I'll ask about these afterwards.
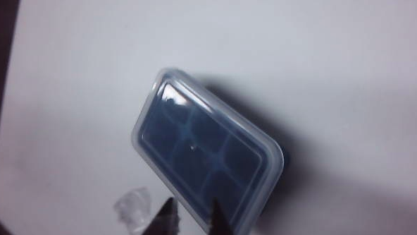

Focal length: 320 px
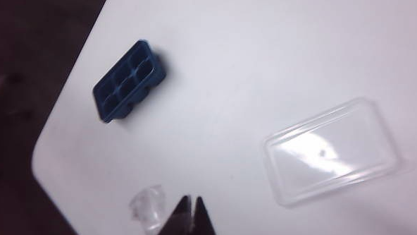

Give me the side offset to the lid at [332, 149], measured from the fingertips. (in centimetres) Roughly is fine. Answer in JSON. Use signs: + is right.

{"right_cm": 11}

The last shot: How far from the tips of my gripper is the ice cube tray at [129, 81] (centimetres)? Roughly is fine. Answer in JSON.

{"value_cm": 37}

